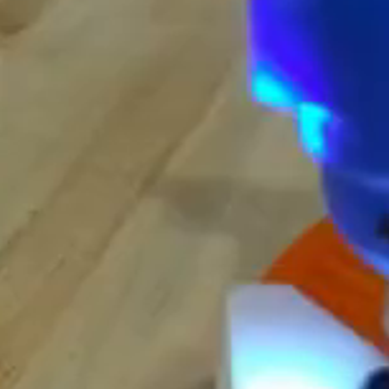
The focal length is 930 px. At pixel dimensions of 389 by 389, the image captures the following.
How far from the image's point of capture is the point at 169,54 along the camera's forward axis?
56.6 cm

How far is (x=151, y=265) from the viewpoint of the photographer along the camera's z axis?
417 millimetres

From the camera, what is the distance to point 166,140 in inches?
19.49

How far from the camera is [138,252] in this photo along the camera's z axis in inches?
16.65

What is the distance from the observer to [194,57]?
564mm

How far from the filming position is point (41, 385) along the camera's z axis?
0.36m

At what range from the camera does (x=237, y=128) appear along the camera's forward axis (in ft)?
1.66

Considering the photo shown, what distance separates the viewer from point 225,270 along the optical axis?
41.6 cm
